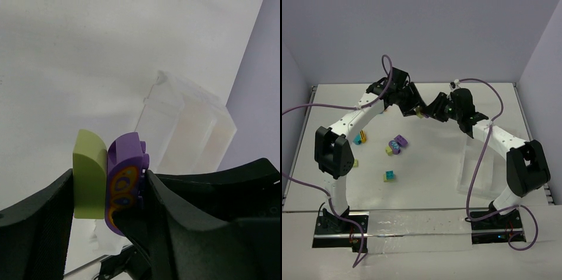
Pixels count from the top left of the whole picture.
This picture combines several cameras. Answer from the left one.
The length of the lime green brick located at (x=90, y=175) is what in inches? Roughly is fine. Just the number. 2
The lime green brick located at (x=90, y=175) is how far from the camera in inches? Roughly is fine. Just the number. 5
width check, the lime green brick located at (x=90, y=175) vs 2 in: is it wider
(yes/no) No
